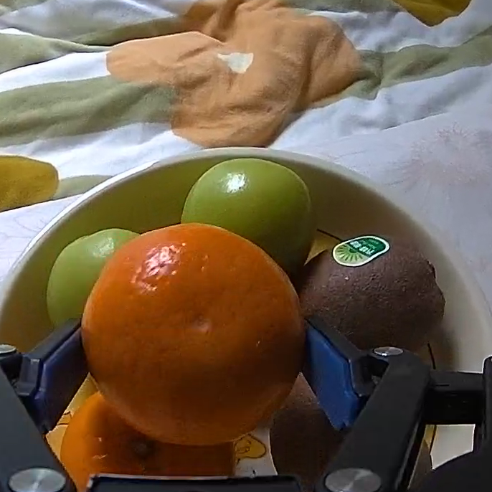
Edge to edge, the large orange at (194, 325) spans 6 centimeters.
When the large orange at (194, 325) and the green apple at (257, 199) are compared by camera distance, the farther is the green apple.
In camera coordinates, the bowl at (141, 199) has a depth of 23 centimeters.
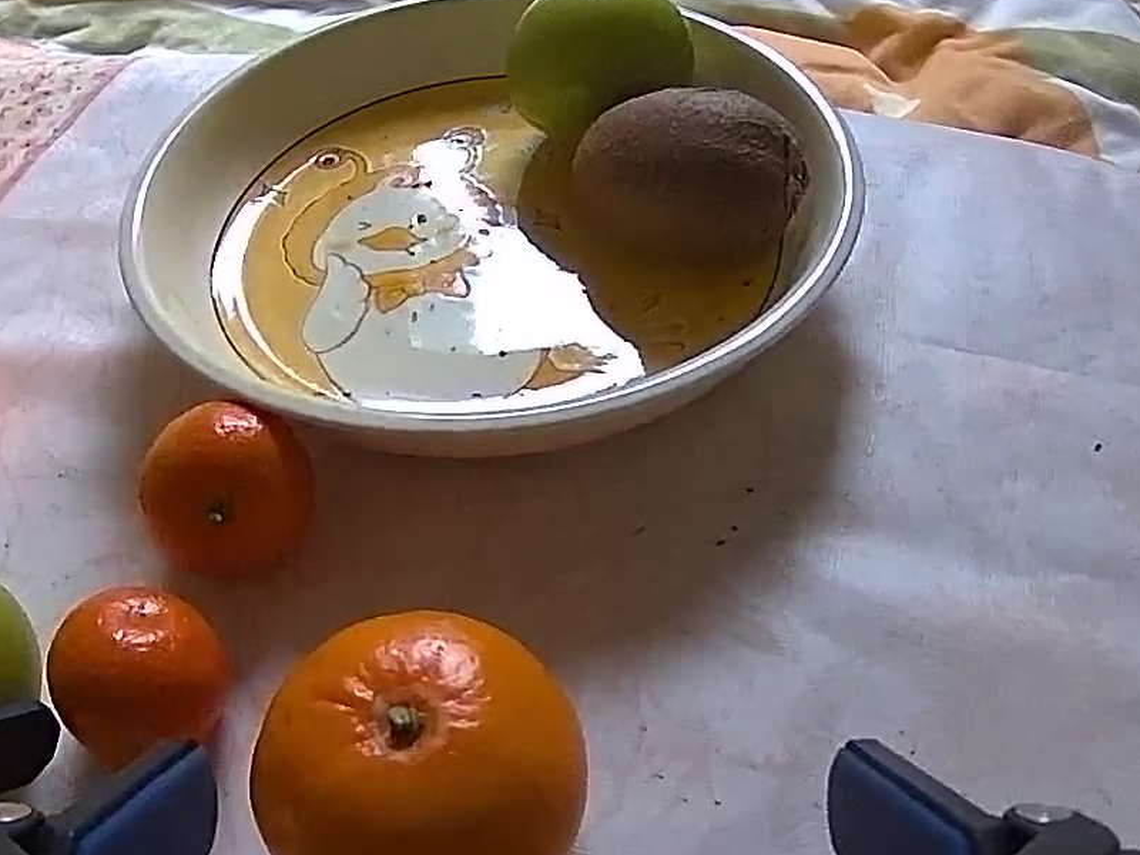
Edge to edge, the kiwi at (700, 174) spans 6 centimeters.
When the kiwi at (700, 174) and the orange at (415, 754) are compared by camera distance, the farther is the kiwi.
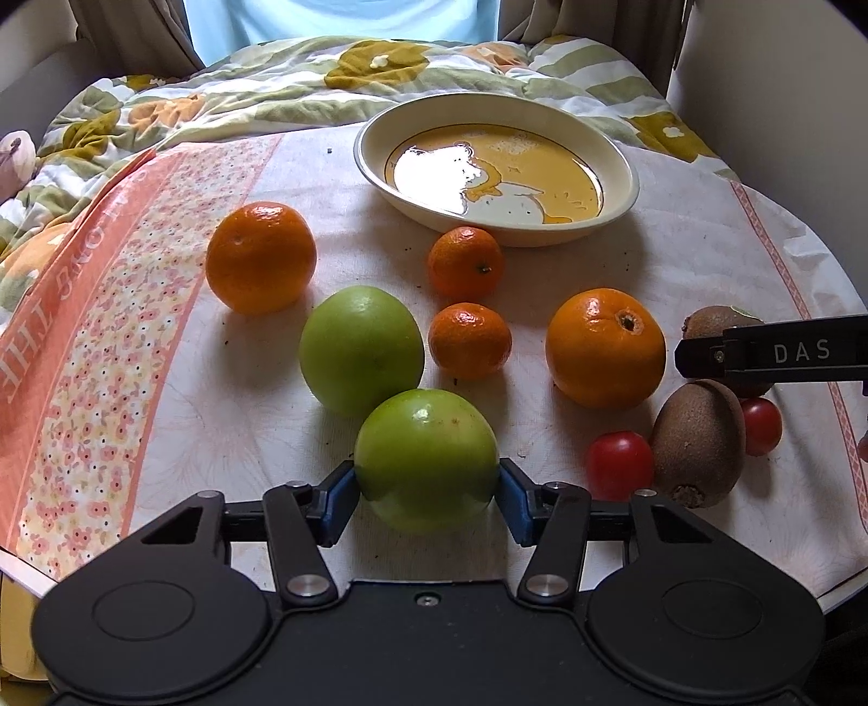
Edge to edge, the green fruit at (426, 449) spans 5 centimeters.
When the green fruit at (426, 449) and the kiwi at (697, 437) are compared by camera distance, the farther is the kiwi.
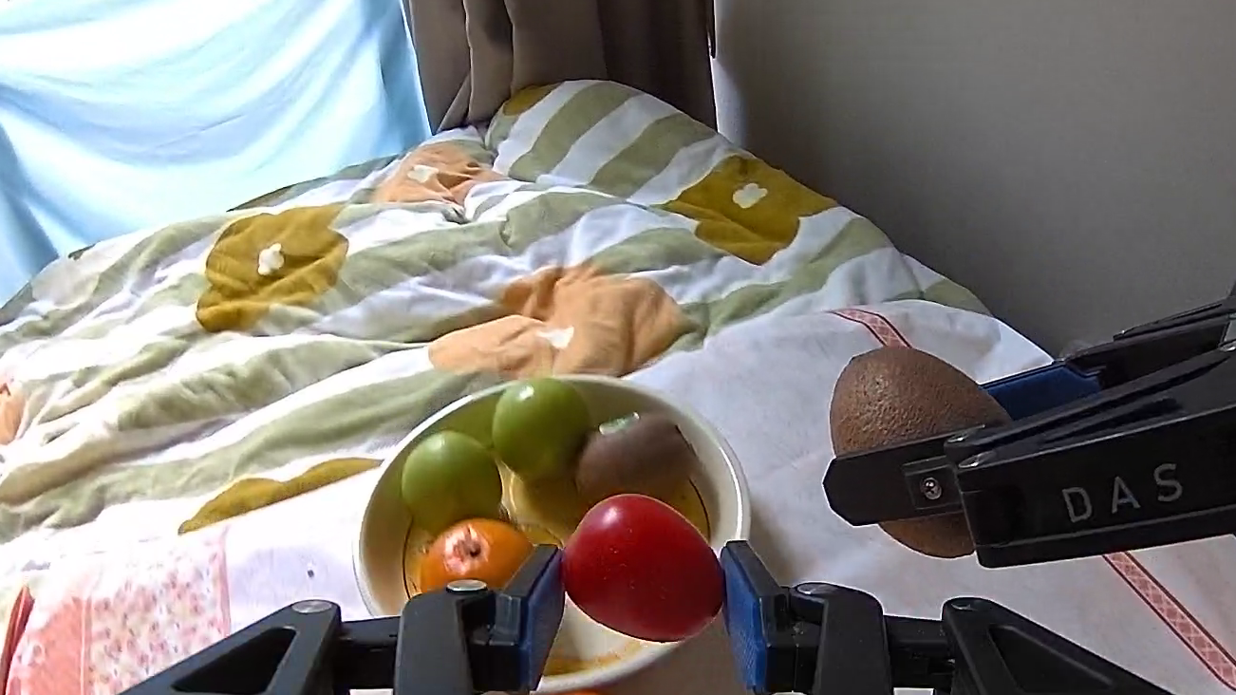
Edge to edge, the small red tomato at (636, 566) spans 3 centimeters.
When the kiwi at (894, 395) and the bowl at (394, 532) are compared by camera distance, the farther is the bowl.
